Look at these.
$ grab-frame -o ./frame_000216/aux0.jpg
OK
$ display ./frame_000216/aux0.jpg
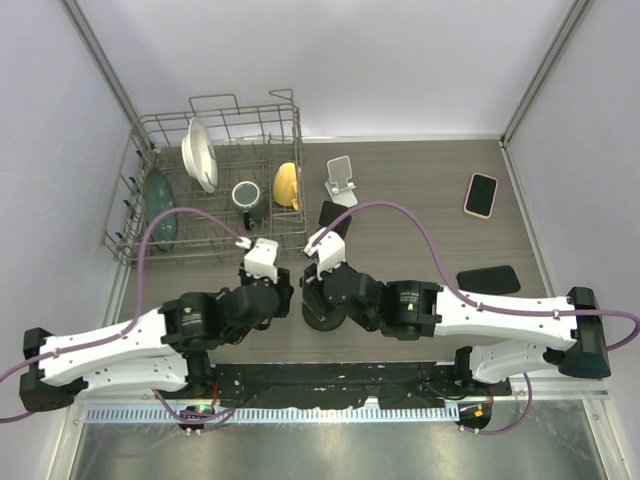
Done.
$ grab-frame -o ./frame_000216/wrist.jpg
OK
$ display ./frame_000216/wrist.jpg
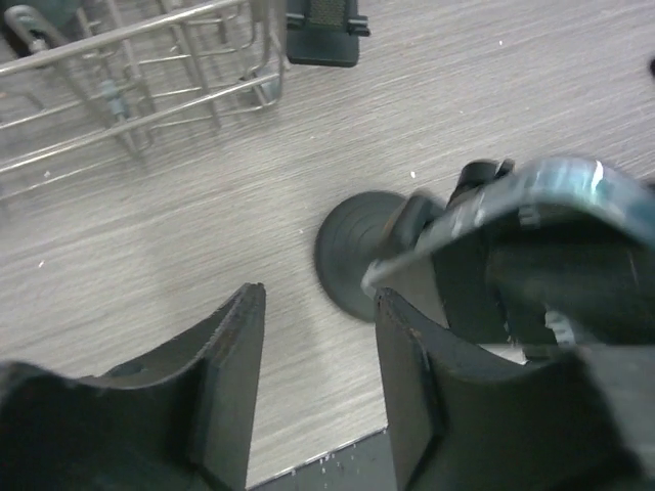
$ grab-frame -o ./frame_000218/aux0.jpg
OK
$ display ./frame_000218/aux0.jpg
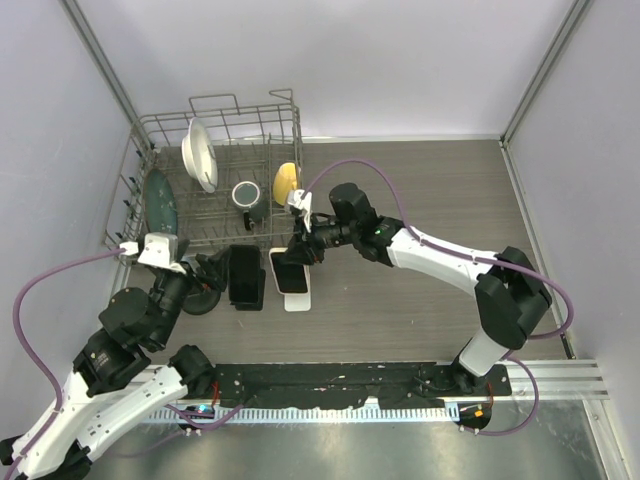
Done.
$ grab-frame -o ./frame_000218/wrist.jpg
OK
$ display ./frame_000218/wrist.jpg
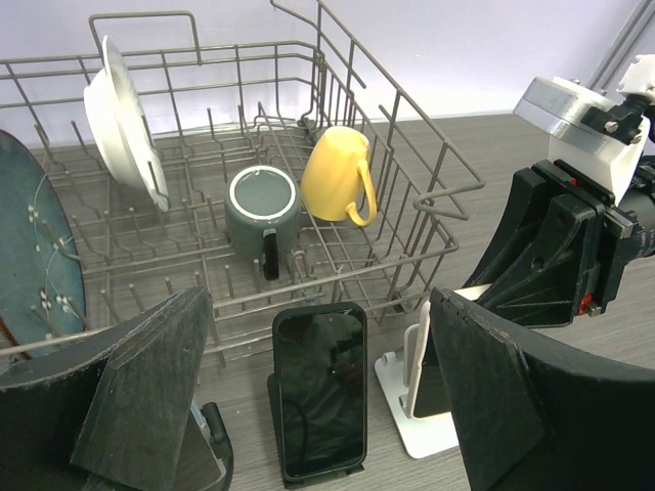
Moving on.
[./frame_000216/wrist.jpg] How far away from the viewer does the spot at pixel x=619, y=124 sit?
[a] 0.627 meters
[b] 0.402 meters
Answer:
b
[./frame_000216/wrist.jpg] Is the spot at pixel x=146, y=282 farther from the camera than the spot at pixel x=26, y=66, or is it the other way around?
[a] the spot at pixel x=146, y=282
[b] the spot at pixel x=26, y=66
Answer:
a
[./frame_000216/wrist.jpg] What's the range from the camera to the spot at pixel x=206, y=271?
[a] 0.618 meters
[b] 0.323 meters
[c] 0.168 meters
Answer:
b
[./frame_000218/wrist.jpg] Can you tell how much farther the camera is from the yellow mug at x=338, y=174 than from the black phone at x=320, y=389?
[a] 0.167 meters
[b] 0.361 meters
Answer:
a
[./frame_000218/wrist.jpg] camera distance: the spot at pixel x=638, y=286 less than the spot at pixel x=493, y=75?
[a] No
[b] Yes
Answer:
b
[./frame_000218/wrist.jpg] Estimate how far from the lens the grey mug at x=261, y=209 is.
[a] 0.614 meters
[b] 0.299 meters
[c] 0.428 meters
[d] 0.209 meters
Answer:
c
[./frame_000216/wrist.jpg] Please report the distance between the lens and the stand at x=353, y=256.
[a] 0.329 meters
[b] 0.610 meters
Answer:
a
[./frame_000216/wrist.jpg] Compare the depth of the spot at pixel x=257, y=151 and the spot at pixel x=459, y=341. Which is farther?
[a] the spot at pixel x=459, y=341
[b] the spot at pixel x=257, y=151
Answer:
b
